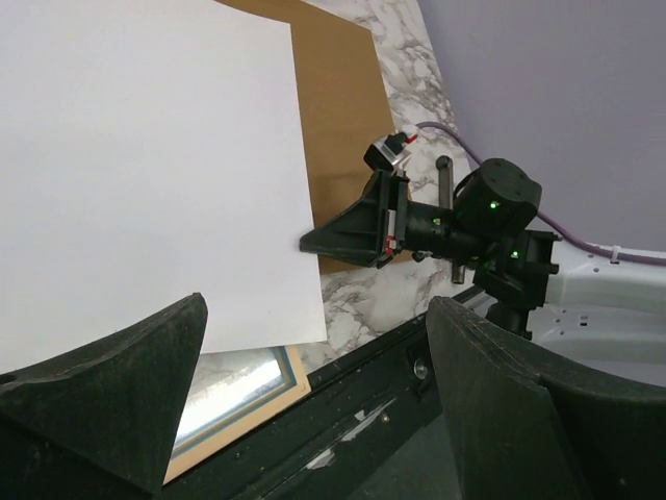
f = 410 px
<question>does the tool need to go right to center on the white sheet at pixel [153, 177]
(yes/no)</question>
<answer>no</answer>
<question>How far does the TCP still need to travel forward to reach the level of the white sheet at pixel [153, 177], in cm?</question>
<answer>22.1 cm</answer>
